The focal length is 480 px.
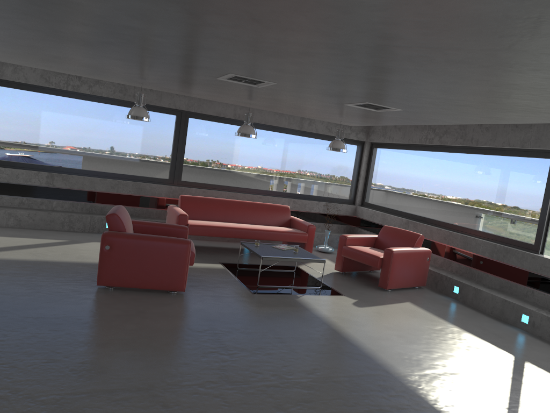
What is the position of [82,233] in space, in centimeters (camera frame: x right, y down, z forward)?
(-340, 48, 843)

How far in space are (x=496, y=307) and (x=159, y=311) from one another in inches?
186

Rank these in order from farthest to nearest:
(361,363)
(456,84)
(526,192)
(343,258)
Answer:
(343,258) > (526,192) > (361,363) > (456,84)

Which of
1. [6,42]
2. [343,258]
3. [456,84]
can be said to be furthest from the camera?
[343,258]

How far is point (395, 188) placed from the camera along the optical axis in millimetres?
10089

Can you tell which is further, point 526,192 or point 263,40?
point 526,192

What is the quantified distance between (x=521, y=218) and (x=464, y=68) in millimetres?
4557

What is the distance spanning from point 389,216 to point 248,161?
3158 millimetres

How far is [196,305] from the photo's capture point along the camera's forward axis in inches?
215

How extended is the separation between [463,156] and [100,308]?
649cm

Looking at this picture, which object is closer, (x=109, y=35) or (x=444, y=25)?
(x=444, y=25)

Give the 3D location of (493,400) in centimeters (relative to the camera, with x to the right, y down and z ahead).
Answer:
(188, 167, 411)

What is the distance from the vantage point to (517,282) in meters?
6.96

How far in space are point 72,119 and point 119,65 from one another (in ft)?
11.0

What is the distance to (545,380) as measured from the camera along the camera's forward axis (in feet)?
15.5

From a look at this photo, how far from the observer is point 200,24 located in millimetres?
3326

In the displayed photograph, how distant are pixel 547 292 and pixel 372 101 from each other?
11.8 feet

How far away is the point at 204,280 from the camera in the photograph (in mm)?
6563

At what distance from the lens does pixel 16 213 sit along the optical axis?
8132mm

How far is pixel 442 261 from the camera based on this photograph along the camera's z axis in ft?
27.5

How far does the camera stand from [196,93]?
7.73 meters

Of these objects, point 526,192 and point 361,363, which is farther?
point 526,192

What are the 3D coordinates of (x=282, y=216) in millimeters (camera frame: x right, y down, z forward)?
(144, 197, 9442)
